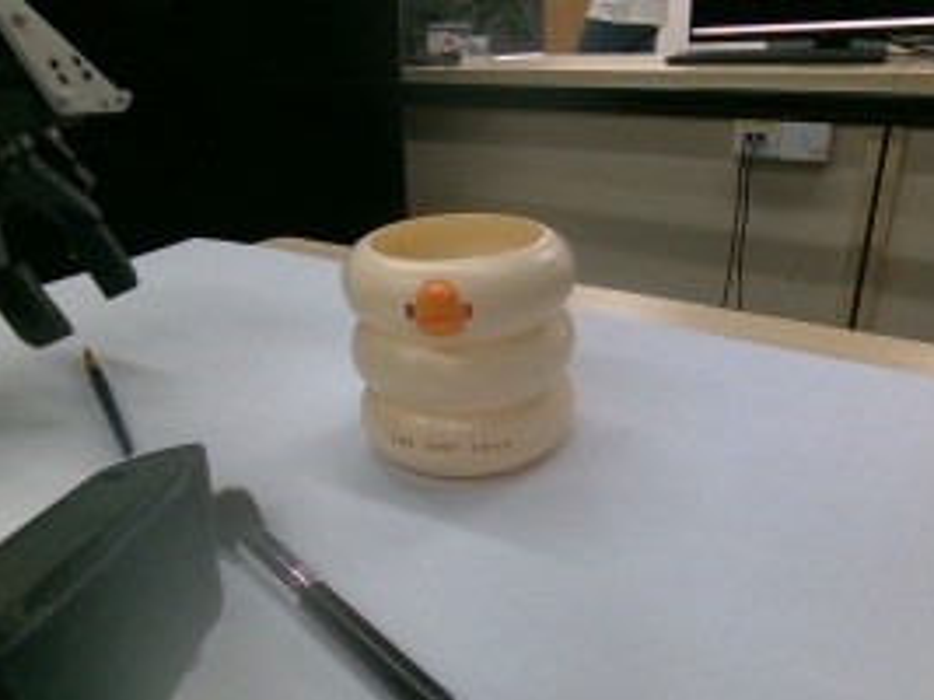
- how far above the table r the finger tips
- 4.9 inches
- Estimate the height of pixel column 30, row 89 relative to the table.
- 6.4 inches
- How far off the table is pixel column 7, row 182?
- 4.6 inches
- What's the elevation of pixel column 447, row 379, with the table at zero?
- 2.1 inches
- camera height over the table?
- 7.2 inches
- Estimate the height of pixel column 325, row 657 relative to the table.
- 0.0 inches
